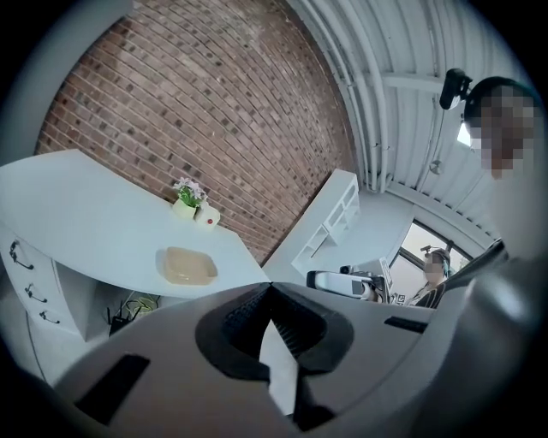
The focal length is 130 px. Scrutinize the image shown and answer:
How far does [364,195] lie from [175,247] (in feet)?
8.986

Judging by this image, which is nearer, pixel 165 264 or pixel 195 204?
pixel 165 264

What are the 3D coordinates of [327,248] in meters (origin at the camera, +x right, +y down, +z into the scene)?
(0.913, 0.485, 2.032)

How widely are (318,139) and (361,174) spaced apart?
1.451 meters

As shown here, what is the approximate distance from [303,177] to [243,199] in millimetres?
628

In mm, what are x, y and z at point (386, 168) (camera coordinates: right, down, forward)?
(1585, -708, 1387)

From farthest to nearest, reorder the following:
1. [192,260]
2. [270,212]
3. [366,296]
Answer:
[270,212], [192,260], [366,296]

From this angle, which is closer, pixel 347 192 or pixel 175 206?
pixel 175 206

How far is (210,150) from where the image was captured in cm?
65.6

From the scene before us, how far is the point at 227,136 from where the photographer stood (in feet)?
2.198

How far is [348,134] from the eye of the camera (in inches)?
51.08

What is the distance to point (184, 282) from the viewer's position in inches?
11.53

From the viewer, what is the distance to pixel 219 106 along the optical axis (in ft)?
1.828

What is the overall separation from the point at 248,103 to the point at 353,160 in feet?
5.480

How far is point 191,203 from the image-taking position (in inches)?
23.73

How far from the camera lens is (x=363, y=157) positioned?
1.574 m

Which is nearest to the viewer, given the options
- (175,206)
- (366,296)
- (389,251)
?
(366,296)

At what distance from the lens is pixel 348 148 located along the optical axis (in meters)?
1.431

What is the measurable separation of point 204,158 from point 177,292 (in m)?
0.688

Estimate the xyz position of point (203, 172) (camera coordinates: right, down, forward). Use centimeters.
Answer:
(-41.4, -28.3, 69.2)

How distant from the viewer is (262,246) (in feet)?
4.297

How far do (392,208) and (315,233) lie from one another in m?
1.824

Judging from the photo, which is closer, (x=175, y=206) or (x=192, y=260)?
(x=192, y=260)
